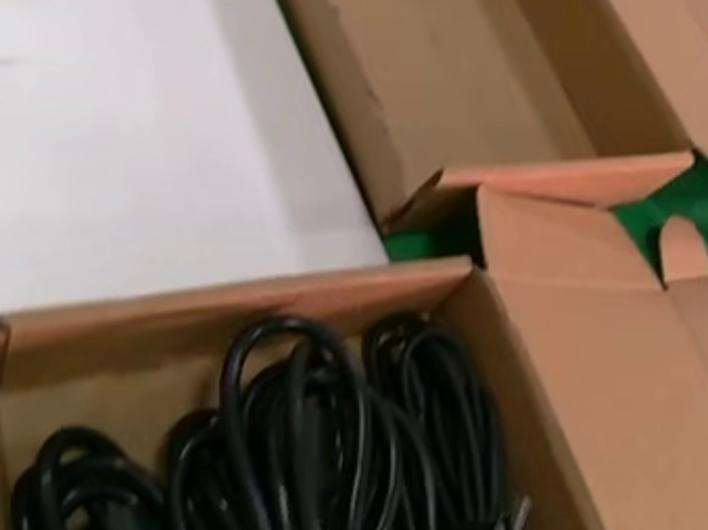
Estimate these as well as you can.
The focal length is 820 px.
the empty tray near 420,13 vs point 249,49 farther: empty tray near 420,13
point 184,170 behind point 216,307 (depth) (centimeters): 8.6
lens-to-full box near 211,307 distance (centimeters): 27.2
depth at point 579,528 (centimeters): 29.7
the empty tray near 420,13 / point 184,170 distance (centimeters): 20.3
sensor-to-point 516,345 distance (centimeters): 31.9
